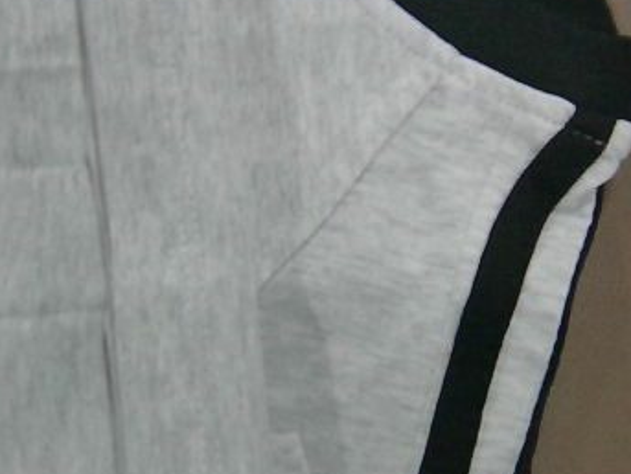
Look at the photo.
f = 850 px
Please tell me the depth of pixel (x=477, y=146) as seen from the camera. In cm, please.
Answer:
It's 22 centimeters away.
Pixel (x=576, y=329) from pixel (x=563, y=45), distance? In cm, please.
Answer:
Straight line: 7 centimeters.
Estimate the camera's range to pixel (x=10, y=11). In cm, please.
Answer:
That's 22 centimeters.
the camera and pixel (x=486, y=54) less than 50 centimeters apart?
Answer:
yes
